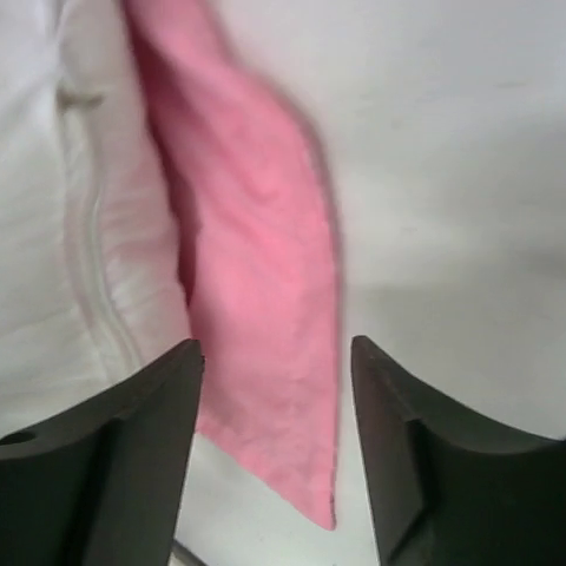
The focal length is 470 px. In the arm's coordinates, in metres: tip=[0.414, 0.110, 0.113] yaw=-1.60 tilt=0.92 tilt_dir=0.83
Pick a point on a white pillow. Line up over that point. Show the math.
White pillow: at (47, 294)
Going straight down, the gripper lands at: (413, 285)
Gap right in the image ≈ -0.147 m
Gap up in the image ≈ -0.012 m
Image right, in the arm's axes = (cos(yaw), sin(yaw)) = (cos(-1.60), sin(-1.60)) = (-0.029, -1.000)
Image up, in the arm's axes = (-sin(yaw), cos(yaw)) = (1.000, -0.029)
Move = gap right × image right + gap up × image up = -0.147 × (-0.029, -1.000) + (-0.012) × (1.000, -0.029) = (-0.008, 0.147) m
Target = tip + move = (0.414, 0.110) + (-0.008, 0.147) = (0.406, 0.257) m
Distance to move = √((-0.008)² + 0.147²) = 0.147 m
Lined up to begin with (within 0.02 m)? 0.147 ≥ 0.02, so no
